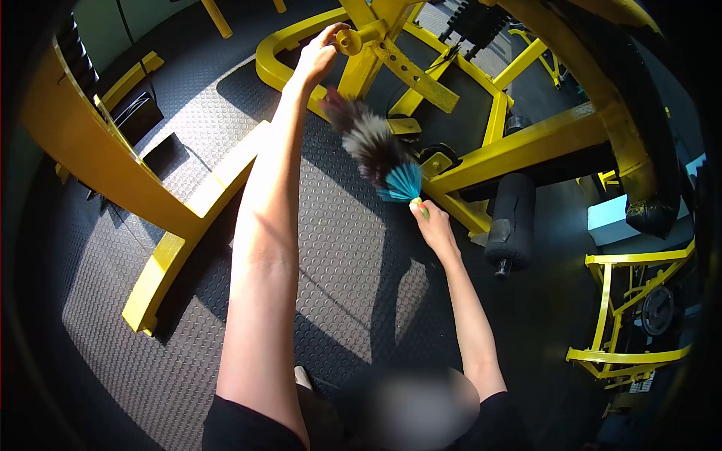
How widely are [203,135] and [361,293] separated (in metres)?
0.61

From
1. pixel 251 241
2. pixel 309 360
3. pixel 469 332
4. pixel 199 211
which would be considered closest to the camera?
pixel 251 241

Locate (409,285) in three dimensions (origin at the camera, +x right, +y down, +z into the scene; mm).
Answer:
(132, 177, 589)

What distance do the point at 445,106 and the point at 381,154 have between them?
15.9cm

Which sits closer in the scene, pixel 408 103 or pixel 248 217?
pixel 248 217

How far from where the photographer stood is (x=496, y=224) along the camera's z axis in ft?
1.24

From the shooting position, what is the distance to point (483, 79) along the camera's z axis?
961 mm

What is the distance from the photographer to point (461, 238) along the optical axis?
0.72 metres

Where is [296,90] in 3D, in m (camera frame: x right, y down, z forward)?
(-0.073, -0.149, 0.231)

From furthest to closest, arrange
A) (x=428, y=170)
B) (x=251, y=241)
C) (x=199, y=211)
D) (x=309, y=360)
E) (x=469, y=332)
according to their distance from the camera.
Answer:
(x=428, y=170) → (x=309, y=360) → (x=199, y=211) → (x=469, y=332) → (x=251, y=241)

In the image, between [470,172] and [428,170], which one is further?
[428,170]

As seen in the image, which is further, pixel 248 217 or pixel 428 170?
pixel 428 170

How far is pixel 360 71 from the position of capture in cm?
42.8

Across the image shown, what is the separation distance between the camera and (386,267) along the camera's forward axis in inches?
22.96

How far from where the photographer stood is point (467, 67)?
0.96 meters

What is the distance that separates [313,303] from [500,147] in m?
0.55

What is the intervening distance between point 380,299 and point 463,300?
0.27 meters

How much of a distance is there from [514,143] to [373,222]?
394 mm

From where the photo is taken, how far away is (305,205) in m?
0.56

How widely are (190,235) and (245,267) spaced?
34.7 centimetres

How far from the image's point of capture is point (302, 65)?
24.6 cm

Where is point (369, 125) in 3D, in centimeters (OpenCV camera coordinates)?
(2.0, -19.5, 45.7)

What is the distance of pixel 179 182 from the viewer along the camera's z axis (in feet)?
1.53
